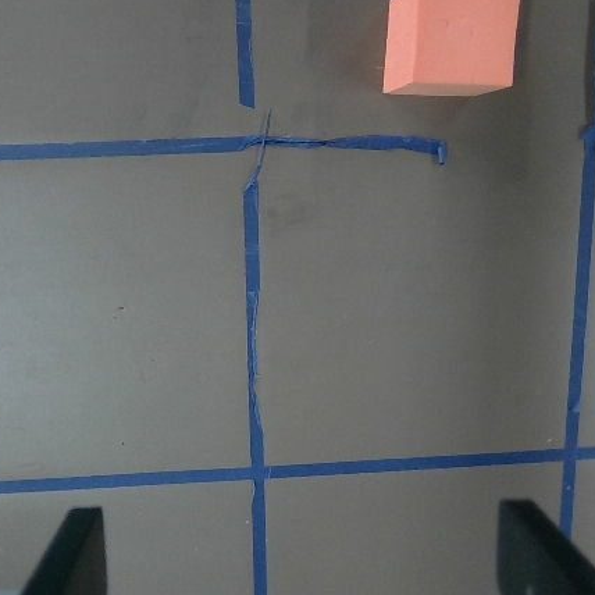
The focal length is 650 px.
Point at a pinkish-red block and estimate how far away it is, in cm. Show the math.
Position in the image: (451, 25)
Opposite edges: (388, 33), (515, 38)
Apparent size = √((515 - 388)² + (38 - 33)²) = 127 px
True size ≈ 7.7 cm
Distance = focal length · true size / apparent size = 650 · 7.7 / 127 = 39.4 cm
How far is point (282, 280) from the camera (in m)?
0.453
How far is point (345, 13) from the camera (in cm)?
42.3
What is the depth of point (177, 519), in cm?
48.3
